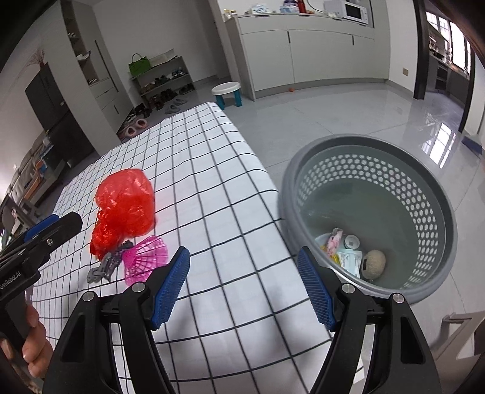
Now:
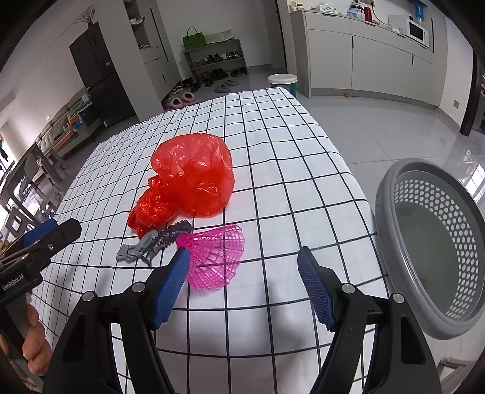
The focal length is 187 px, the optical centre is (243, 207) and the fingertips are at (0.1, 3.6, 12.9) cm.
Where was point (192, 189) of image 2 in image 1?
[125, 215]
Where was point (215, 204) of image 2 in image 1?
[145, 223]
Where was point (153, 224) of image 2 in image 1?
[106, 248]
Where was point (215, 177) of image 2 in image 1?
[139, 202]
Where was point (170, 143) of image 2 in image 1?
[103, 183]
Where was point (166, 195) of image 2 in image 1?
[110, 223]
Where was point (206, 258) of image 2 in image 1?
[145, 266]
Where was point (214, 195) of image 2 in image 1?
[141, 216]
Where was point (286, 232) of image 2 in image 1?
[199, 234]
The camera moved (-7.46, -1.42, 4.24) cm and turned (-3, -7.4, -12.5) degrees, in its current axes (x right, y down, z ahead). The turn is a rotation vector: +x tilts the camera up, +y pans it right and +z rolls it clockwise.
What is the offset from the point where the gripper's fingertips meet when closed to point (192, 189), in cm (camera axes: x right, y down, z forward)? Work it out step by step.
Match in image 1: (125, 215)
Lens distortion: too large to triangulate
Depth by eye ≈ 19.1 cm
Right of the camera ≈ -5.4 cm
Down from the camera ≈ -1.9 cm
From the fingertips = (right, down, depth) - fingertips = (-5.4, -1.9, 19.1) - (0.1, 3.6, 12.9) = (-5.5, -5.5, 6.2) cm
Would the fingertips close on that exact spot? no
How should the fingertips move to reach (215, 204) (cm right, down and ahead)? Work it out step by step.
Match in image 1: (145, 223)
Lens distortion: too large to triangulate
Depth by eye ≈ 20.5 cm
Right of the camera = (x - centre x) × depth / focal length = (215 - 243) × 20.5 / 187 = -3.1 cm
Down from the camera = (y - centre y) × depth / focal length = (204 - 207) × 20.5 / 187 = -0.3 cm
From the fingertips = (right, down, depth) - fingertips = (-3.1, -0.3, 20.5) - (0.1, 3.6, 12.9) = (-3.2, -3.9, 7.6) cm
Would the fingertips close on that exact spot? no
